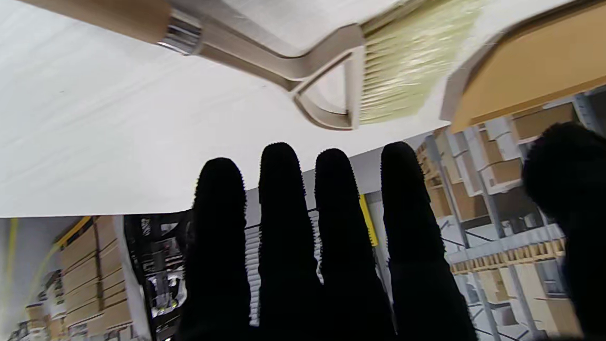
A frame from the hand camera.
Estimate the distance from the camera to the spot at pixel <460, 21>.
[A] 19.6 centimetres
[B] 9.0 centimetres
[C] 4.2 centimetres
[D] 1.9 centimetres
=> [A] 19.6 centimetres
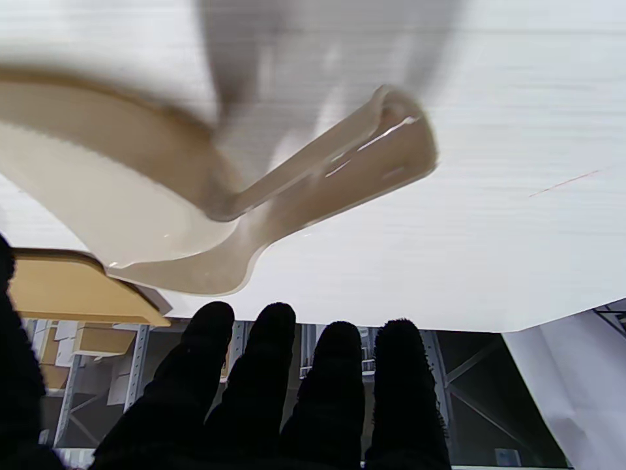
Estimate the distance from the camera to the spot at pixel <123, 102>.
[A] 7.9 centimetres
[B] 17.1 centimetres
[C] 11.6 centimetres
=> [B] 17.1 centimetres
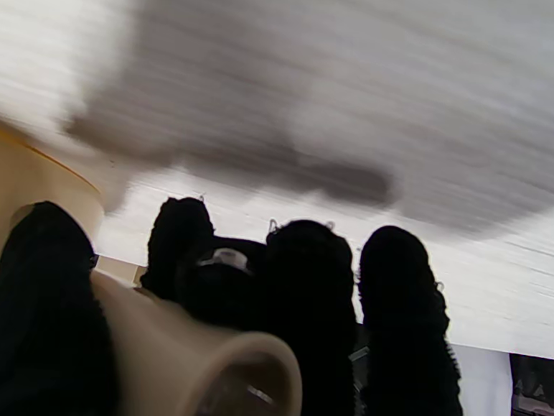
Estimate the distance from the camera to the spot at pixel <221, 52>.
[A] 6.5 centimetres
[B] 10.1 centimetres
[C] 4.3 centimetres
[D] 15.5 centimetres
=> [A] 6.5 centimetres
